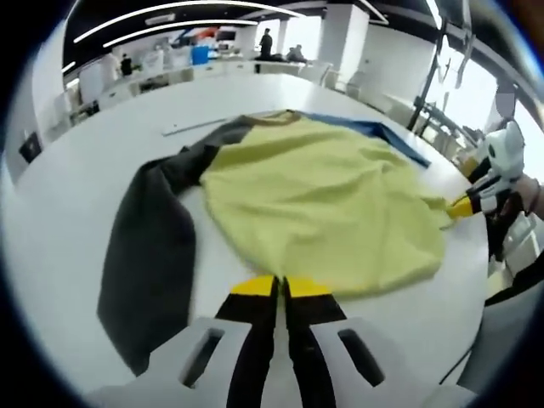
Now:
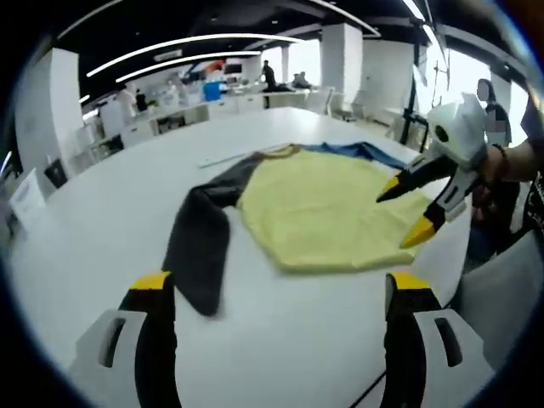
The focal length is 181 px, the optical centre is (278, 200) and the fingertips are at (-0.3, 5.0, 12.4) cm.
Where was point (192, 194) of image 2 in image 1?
[144, 173]
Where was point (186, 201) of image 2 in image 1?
[135, 183]
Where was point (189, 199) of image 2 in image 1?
[139, 181]
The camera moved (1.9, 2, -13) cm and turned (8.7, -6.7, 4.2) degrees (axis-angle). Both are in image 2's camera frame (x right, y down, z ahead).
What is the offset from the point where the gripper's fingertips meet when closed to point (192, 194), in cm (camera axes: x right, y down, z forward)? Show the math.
Same point in image 1: (144, 173)
Lens distortion: too large to triangulate
Estimated depth ~ 29.9 cm
Right of the camera ~ -15.5 cm
Down from the camera ~ -1.2 cm
Offset = (right, down, depth) - fingertips = (-15.5, -1.2, 29.9) - (-0.3, 5.0, 12.4) = (-15.2, -6.2, 17.5) cm
Between the fingers? no
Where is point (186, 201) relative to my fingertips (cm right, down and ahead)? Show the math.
Same point in image 1: (135, 183)
Lens distortion: too large to triangulate
Estimated depth ~ 29.8 cm
Right of the camera ~ -16.8 cm
Down from the camera ~ 0.1 cm
Offset = (right, down, depth) - fingertips = (-16.8, 0.1, 29.8) - (-0.3, 5.0, 12.4) = (-16.5, -4.9, 17.4) cm
Between the fingers? no
